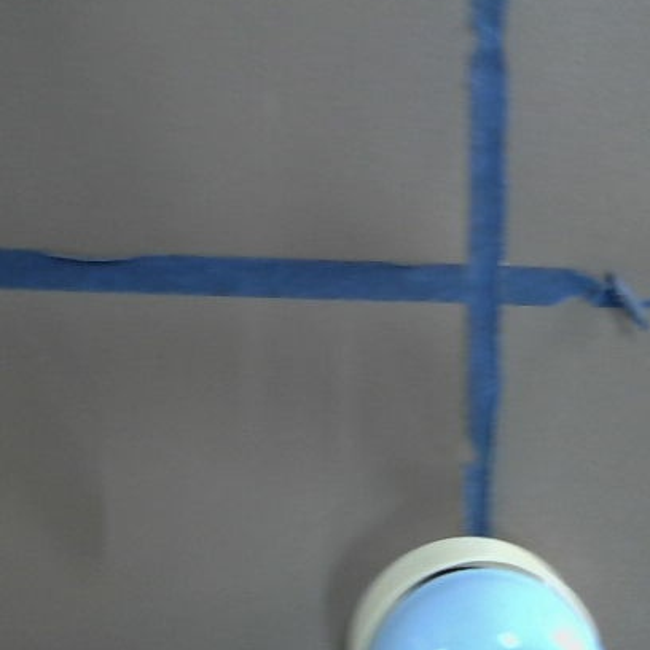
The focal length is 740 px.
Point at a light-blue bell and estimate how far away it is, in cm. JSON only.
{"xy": [469, 628], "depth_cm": 16.9}
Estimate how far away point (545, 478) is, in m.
0.20
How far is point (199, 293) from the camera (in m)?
0.19
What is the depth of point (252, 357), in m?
0.19
